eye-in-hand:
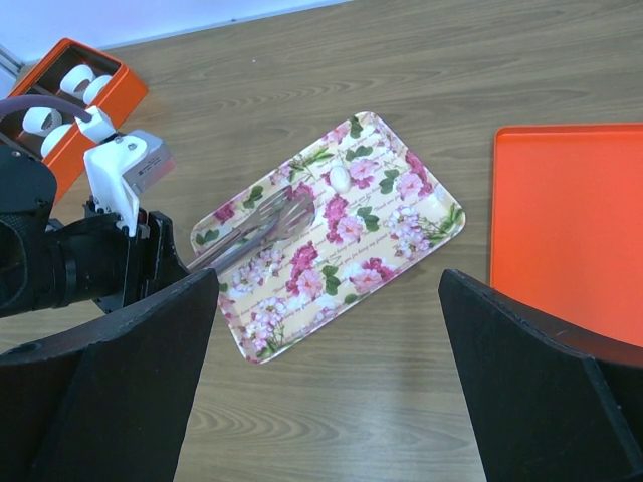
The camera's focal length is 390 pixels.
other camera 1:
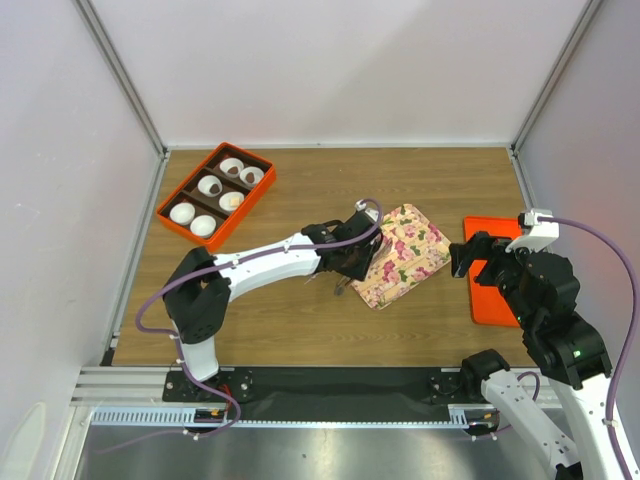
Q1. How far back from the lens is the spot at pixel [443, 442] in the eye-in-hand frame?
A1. About 37.3 cm.

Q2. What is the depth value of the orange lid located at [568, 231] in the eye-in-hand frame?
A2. That's 40.8 cm.

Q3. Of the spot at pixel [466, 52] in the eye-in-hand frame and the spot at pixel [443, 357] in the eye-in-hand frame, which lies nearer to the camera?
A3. The closer one is the spot at pixel [443, 357] in the eye-in-hand frame.

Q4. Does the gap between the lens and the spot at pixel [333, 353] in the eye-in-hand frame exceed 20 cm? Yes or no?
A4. yes

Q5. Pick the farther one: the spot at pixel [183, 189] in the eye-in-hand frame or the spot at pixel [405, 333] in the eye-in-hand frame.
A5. The spot at pixel [183, 189] in the eye-in-hand frame is further.

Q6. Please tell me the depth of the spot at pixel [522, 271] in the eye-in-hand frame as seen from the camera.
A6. The spot at pixel [522, 271] in the eye-in-hand frame sits about 40.5 cm away.

